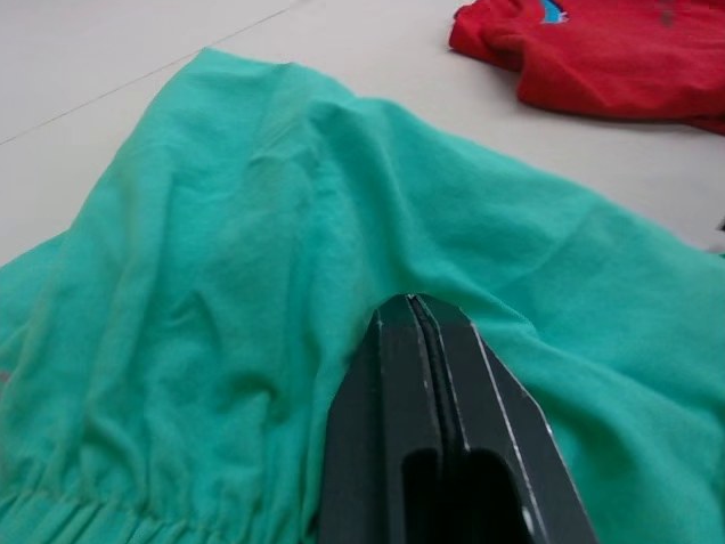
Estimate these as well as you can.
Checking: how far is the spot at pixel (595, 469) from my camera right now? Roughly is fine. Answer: About 7 cm
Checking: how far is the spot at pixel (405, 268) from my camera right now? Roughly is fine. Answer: About 10 cm
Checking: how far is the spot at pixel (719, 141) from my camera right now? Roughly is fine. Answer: About 21 cm
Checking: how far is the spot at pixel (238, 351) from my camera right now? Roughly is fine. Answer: About 8 cm
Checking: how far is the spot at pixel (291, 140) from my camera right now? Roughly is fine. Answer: About 12 cm
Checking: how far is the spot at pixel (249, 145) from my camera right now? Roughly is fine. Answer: About 13 cm
